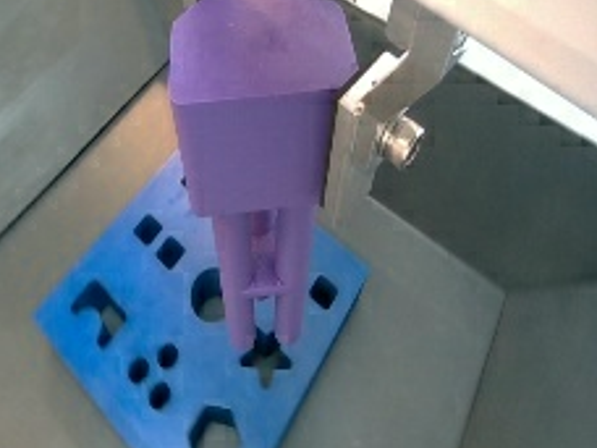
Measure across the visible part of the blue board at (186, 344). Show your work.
Actual size ≈ 23.7 cm
Edge pixels: (64, 279), (297, 404)
Apparent size = √((297 − 64)² + (404 − 279)²) = 264 px
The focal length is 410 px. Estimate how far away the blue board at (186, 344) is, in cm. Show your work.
Distance from the camera = focal length × actual size / apparent size = 410 × 23.7 / 264 = 36.8 cm
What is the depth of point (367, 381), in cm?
40.6
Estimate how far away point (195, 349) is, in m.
0.366
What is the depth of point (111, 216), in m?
0.483
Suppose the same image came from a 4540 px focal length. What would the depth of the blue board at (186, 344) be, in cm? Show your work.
Distance from the camera = focal length × actual size / apparent size = 4540 × 23.7 / 264 = 407.6 cm
